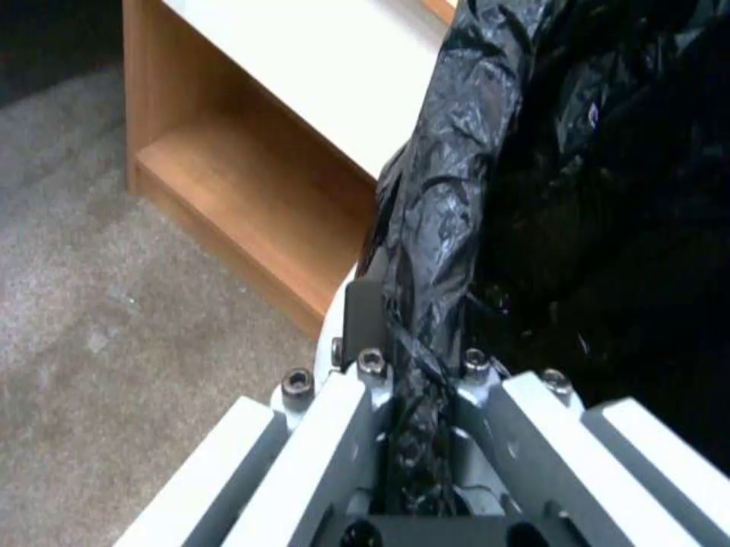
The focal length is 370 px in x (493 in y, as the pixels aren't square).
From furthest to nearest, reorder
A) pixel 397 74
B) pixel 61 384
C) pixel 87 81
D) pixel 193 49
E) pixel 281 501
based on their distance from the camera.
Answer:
pixel 87 81
pixel 193 49
pixel 61 384
pixel 397 74
pixel 281 501

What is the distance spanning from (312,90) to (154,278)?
0.343 m

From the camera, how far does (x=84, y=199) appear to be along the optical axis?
58.0 cm

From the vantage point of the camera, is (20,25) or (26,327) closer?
(26,327)

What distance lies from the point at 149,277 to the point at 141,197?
12.9 centimetres

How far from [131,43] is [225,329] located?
31.4cm

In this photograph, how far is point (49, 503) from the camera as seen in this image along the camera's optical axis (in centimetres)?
39.3

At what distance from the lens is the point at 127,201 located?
607mm

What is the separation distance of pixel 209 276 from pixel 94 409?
0.680 feet

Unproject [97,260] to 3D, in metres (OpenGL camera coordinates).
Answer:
(-0.389, 0.014, -0.541)

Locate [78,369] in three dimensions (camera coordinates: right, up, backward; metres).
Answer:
(-0.358, -0.092, -0.464)

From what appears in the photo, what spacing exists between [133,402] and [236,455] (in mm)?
490

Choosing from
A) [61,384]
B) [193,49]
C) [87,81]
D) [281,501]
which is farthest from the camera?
[87,81]

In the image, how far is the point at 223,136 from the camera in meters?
0.666

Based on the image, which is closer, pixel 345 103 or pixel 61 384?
pixel 345 103

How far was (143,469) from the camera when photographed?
0.440 m

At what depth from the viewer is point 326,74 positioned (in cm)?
38.6

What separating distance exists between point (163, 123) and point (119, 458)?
1.252 feet

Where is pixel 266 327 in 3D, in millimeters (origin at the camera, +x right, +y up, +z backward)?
(-155, -66, -595)

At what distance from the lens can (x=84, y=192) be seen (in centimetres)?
58.4

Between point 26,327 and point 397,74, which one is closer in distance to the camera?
point 397,74

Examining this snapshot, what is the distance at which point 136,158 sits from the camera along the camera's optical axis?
576 mm

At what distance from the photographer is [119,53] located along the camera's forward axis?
765 millimetres
